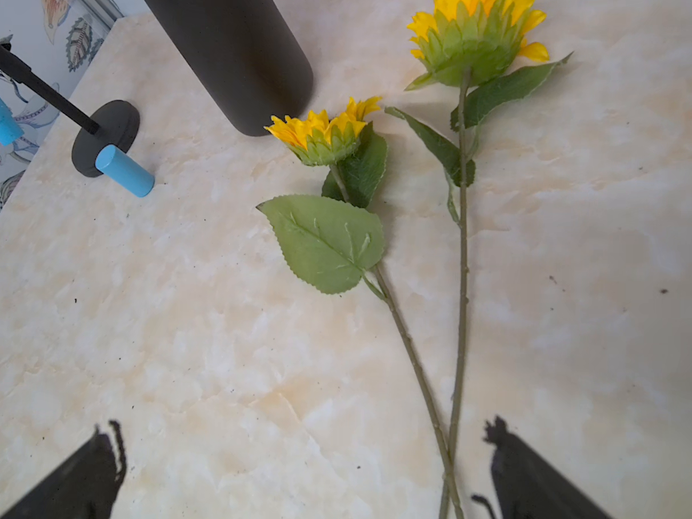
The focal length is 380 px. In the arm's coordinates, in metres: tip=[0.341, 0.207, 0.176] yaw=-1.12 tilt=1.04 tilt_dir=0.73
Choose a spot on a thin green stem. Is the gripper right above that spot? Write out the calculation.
Thin green stem: at (465, 83)
Where the gripper would land: (423, 472)
Error right in the image ≈ 0.071 m
Error up in the image ≈ 0.236 m
Image right, in the arm's axes = (cos(yaw), sin(yaw)) = (cos(-1.12), sin(-1.12)) = (0.436, -0.900)
Image up, in the arm's axes = (-sin(yaw), cos(yaw)) = (0.900, 0.436)
Move = error right · image right + error up · image up = 0.071 · (0.436, -0.900) + 0.236 · (0.900, 0.436) = (0.243, 0.039) m
New position = tip + move = (0.341, 0.207) + (0.243, 0.039) = (0.584, 0.246) m
Length of the move = √(0.243² + 0.039²) = 0.246 m
Lined up (within 0.02 m)? 0.246 ≥ 0.02, so no
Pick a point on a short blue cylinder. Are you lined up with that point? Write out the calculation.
Short blue cylinder: at (115, 164)
Where the gripper would land: (423, 472)
Error right in the image ≈ -0.273 m
Error up in the image ≈ 0.265 m
Image right, in the arm's axes = (cos(yaw), sin(yaw)) = (cos(-1.12), sin(-1.12)) = (0.436, -0.900)
Image up, in the arm's axes = (-sin(yaw), cos(yaw)) = (0.900, 0.436)
Move = error right · image right + error up · image up = -0.273 · (0.436, -0.900) + 0.265 · (0.900, 0.436) = (0.119, 0.361) m
New position = tip + move = (0.341, 0.207) + (0.119, 0.361) = (0.460, 0.568) m
Length of the move = √(0.119² + 0.361²) = 0.380 m
Lined up (within 0.02 m)? 0.380 ≥ 0.02, so no
